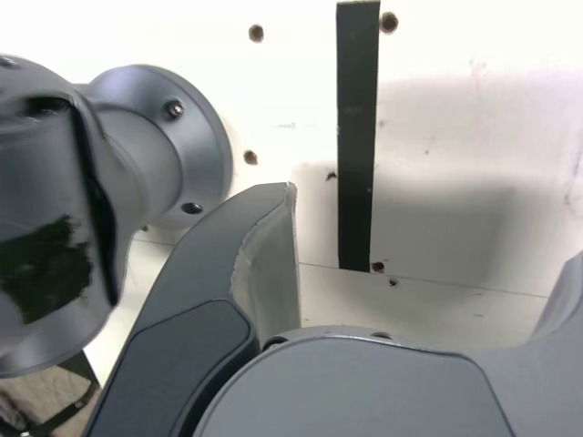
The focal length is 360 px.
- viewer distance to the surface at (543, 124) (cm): 16.0
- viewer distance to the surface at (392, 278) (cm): 22.4
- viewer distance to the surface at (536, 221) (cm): 18.1
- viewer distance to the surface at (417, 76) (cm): 16.6
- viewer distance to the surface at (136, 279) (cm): 30.0
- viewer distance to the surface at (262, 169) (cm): 21.4
